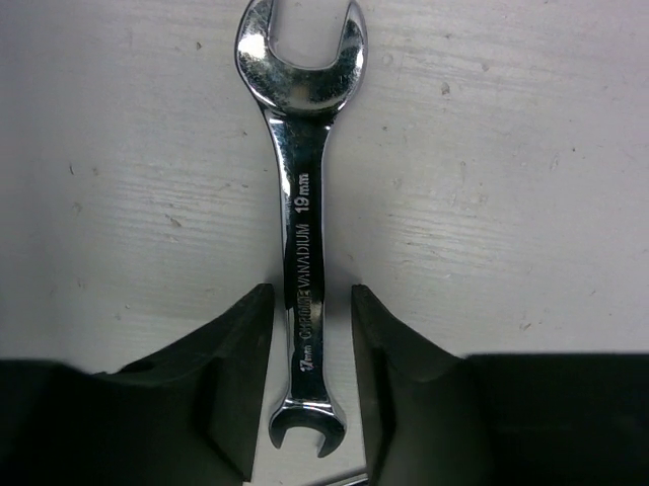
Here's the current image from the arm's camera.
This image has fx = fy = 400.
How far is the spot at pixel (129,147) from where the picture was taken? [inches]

5.0 in

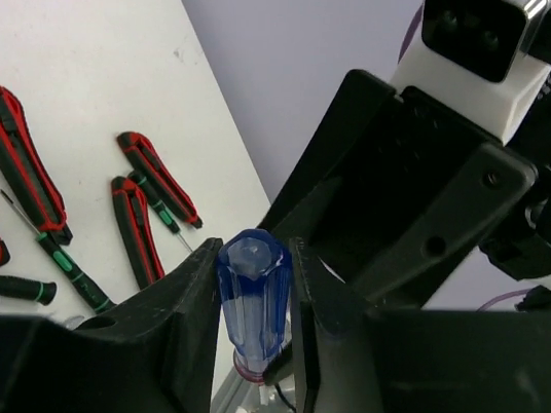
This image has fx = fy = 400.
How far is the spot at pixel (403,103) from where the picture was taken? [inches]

6.7 in

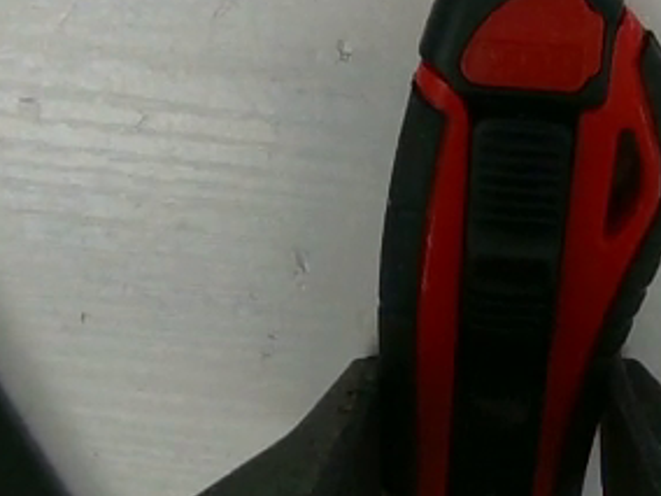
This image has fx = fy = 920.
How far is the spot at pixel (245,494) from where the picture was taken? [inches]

3.7 in

